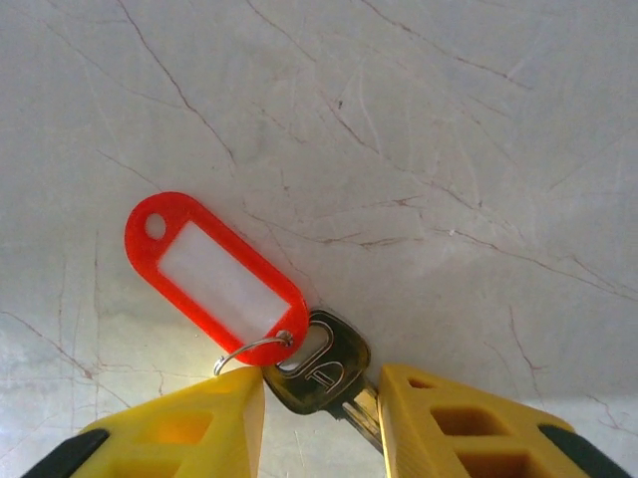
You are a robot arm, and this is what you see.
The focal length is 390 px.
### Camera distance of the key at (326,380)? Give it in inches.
Somewhere near 3.7 in.

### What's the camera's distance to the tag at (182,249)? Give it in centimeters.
Maybe 9.1 cm.

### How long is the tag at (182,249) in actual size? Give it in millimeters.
That's around 50 mm.

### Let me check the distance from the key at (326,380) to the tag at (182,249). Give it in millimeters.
Looks like 46 mm.

